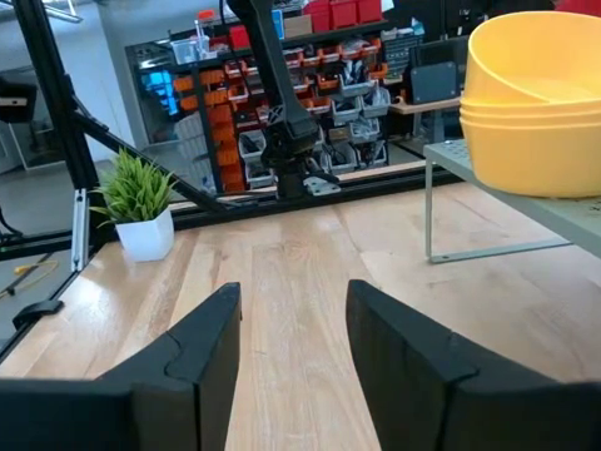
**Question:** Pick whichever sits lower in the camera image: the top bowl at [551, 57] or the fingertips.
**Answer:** The fingertips.

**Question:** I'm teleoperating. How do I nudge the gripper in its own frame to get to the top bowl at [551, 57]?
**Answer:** Right 19.5cm, up 6.8cm, forward 20.5cm.

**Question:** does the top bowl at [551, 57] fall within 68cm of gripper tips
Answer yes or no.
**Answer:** Yes.

